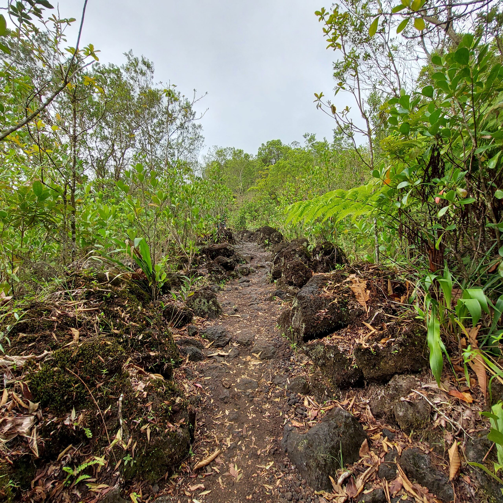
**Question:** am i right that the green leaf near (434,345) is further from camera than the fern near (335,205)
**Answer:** no

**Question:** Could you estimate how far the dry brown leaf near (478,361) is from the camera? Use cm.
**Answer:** About 111.1 centimetres.

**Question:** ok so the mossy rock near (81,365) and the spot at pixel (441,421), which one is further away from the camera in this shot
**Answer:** The mossy rock near (81,365) sits farther back.

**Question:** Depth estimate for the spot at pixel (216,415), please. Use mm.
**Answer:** It's roughly 1574 millimetres from the lens.

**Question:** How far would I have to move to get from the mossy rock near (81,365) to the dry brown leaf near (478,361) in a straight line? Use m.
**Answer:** Estimated: 1.781 metres.

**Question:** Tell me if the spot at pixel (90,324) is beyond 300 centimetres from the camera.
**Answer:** no

